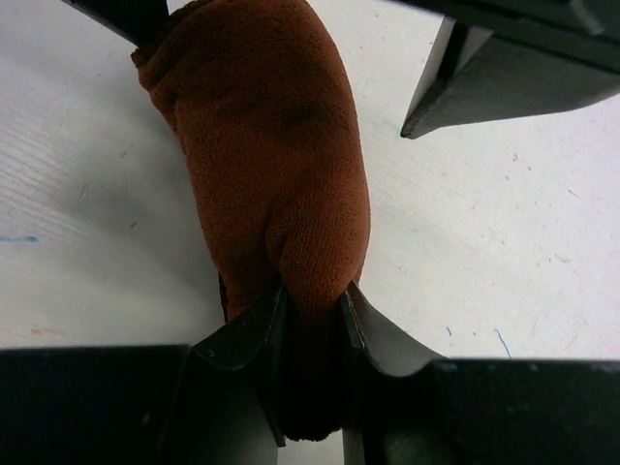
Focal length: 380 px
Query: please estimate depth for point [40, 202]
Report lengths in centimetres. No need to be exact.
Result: 15 centimetres.
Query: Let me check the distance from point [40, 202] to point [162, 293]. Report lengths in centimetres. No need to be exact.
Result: 6 centimetres.
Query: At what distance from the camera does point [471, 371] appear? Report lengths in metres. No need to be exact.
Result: 0.03 metres.
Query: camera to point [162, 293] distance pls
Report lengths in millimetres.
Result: 163 millimetres.
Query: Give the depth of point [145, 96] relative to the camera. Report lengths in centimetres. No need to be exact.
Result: 18 centimetres.
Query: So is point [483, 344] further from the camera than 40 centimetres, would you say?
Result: Nope.
